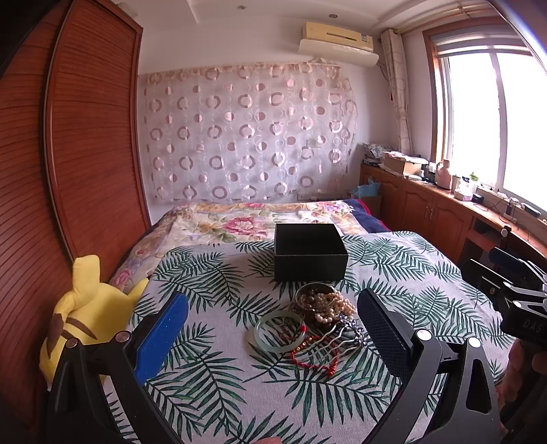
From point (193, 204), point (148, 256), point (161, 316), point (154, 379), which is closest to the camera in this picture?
point (161, 316)

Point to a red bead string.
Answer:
(313,358)

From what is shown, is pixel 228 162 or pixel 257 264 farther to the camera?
pixel 228 162

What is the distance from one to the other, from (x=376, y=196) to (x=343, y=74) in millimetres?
1390

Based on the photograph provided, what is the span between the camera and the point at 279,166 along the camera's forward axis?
212.9cm

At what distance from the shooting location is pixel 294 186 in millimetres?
2237

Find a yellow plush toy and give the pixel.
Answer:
(82, 317)

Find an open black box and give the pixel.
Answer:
(310, 252)

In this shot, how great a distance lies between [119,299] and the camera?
0.48 metres

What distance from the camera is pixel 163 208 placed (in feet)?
6.98

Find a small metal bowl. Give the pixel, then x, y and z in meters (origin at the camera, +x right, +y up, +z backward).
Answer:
[315, 300], at (0.063, -0.102, -0.301)

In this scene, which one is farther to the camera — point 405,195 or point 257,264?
point 405,195

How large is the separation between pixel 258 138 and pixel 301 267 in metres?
1.92

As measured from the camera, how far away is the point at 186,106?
1.71m

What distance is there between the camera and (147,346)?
0.209 feet

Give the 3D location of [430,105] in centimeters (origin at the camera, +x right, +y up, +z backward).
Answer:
(152.5, 122.8, -131.2)

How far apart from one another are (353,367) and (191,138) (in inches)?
86.95

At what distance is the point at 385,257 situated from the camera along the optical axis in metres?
0.42

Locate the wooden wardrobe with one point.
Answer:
(85,137)

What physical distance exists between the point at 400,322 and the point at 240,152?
2150mm

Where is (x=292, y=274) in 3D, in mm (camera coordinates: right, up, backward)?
(33, -72, -359)

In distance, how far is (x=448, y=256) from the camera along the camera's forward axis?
3.611ft

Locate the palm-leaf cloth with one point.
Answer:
(212, 386)
